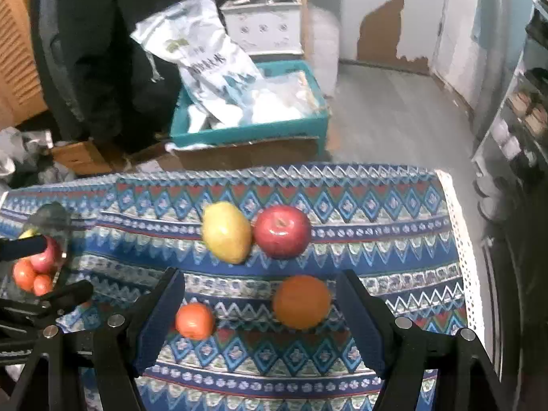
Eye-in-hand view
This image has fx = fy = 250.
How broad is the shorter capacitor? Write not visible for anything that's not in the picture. not visible
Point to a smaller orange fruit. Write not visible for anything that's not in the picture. [195, 321]
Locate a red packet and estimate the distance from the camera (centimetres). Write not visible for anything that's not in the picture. not visible
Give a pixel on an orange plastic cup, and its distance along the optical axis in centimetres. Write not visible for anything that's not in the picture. not visible
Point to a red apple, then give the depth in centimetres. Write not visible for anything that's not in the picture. [282, 231], 28.8cm
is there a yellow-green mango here Yes.
